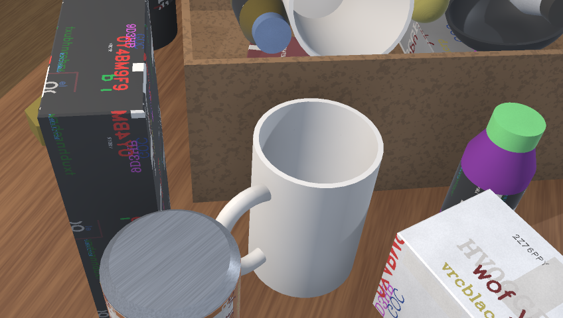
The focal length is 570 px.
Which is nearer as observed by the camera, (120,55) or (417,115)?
(120,55)

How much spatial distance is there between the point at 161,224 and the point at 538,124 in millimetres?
227

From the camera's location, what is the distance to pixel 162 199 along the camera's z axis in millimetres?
305

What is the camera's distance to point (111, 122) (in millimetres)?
218

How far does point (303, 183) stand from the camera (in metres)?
0.288

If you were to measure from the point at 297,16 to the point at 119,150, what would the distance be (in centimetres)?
27.2

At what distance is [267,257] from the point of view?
34.5cm

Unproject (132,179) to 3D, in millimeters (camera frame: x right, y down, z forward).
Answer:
(-63, 9, 242)

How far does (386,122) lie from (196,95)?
0.416 ft

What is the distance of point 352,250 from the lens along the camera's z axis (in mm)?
346

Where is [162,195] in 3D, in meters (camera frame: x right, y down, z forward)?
(-0.063, 0.019, 0.301)

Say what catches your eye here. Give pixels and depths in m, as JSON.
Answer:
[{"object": "mug", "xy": [303, 214], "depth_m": 0.303}, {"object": "bowl", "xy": [498, 26], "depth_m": 0.512}, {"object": "bottle", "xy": [263, 23], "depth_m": 0.447}]

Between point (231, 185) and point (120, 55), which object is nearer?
point (120, 55)

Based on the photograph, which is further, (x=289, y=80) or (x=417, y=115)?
(x=417, y=115)

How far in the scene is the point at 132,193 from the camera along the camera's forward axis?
0.813 ft

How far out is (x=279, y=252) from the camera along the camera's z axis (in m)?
0.333

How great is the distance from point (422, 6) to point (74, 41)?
32.3 cm

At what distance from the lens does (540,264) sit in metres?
0.299
